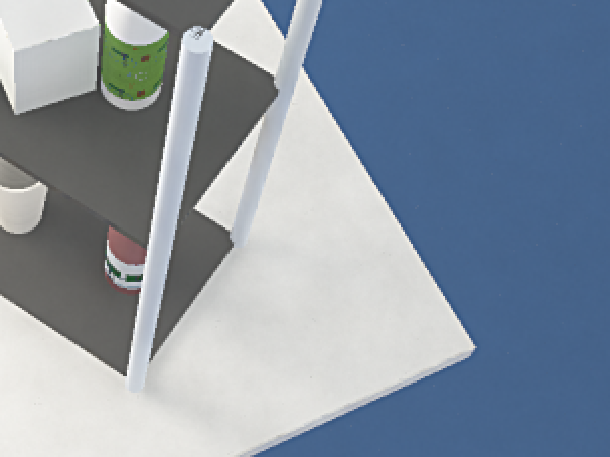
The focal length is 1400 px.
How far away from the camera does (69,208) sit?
1.43m

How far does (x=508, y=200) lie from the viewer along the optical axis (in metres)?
2.63

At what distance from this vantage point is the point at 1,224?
1.40m

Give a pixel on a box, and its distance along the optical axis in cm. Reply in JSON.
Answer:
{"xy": [45, 43], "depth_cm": 105.3}

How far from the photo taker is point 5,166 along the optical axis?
1.37 m

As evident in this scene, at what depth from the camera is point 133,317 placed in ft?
4.56

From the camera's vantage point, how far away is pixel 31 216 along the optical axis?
1.38 metres
